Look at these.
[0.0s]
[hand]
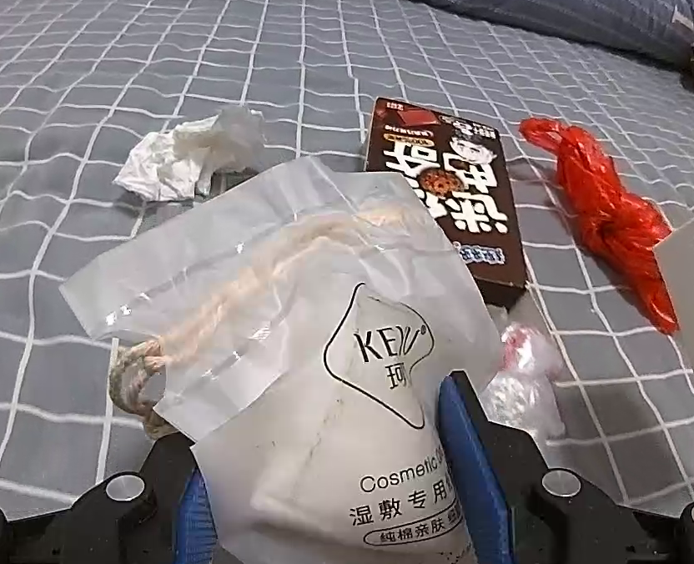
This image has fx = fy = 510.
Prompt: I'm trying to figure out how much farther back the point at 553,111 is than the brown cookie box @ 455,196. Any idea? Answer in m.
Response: approximately 0.254 m

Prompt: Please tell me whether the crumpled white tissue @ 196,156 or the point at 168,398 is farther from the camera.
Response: the crumpled white tissue @ 196,156

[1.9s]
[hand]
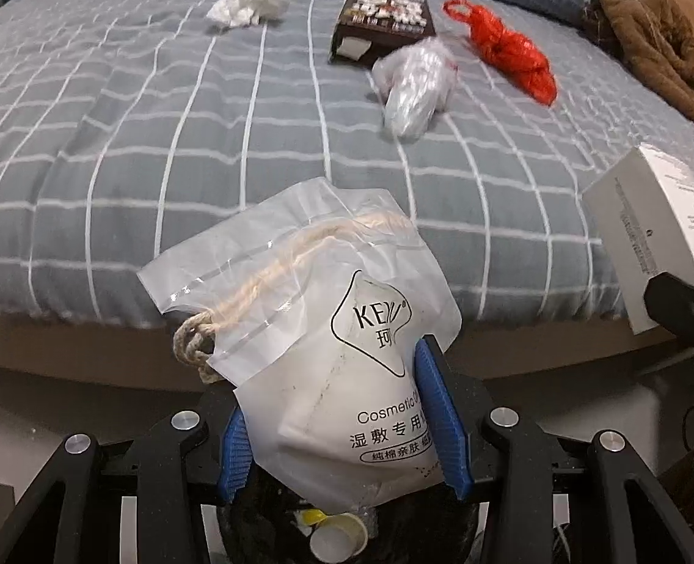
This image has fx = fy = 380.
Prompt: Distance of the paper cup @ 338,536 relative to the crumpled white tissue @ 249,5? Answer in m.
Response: approximately 0.696 m

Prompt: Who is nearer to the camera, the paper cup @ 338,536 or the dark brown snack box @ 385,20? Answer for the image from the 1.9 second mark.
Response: the dark brown snack box

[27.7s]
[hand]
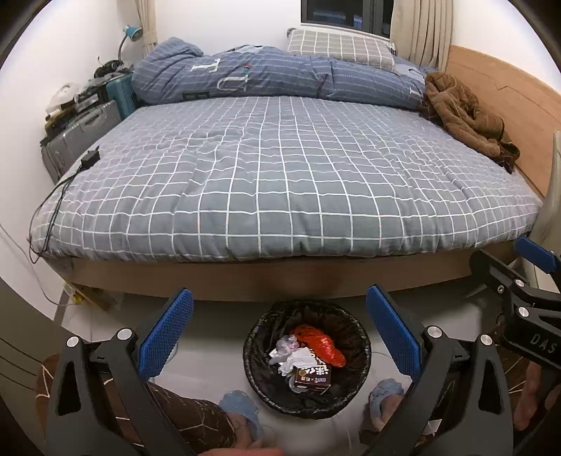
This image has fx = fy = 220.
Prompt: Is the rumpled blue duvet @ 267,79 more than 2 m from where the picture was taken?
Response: no

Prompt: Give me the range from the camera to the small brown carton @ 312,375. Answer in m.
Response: approximately 0.468 m

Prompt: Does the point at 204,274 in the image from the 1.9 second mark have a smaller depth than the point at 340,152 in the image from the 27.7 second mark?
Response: yes

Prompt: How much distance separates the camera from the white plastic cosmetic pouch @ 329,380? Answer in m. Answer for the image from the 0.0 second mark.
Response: approximately 0.089 m

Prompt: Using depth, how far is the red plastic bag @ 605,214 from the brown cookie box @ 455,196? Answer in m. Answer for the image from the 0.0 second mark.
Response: approximately 0.124 m

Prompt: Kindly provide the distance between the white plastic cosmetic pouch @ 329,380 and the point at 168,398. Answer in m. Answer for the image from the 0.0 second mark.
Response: approximately 0.030 m

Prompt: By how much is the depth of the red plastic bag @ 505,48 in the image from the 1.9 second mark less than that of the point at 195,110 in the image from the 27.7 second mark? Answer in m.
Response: 0.431 m

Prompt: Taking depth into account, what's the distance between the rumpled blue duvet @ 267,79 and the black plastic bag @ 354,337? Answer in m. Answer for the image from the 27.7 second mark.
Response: approximately 1.040 m

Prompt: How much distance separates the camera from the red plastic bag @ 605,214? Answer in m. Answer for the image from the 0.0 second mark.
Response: approximately 0.320 m

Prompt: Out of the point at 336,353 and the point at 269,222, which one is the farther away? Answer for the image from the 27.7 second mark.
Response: the point at 336,353

